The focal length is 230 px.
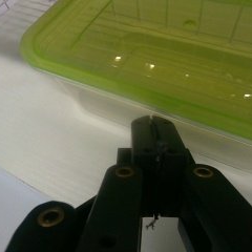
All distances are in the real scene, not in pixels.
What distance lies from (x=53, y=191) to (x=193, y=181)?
0.08 meters

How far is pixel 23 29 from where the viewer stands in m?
0.21

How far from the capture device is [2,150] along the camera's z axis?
14.2cm

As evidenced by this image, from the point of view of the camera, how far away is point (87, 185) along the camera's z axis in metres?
0.12

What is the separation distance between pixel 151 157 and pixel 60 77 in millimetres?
58

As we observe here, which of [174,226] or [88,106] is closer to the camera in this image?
[174,226]

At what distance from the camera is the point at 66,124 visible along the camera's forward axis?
0.15 meters

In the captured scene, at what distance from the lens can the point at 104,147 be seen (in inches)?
5.29

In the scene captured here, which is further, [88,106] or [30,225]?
[88,106]

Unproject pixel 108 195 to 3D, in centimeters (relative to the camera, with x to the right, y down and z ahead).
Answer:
(-0.5, 1.9, 6.1)

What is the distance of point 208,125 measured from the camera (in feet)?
0.24

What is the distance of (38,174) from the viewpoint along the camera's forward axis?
13.1 cm

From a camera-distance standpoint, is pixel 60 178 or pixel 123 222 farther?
pixel 60 178

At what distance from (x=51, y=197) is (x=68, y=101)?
64 millimetres

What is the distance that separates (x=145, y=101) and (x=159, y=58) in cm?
10.2

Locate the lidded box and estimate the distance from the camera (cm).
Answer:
(200, 67), 16.2 cm

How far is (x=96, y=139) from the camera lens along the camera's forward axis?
0.14 m

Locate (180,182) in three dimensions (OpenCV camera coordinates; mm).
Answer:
(18, 19, 77)
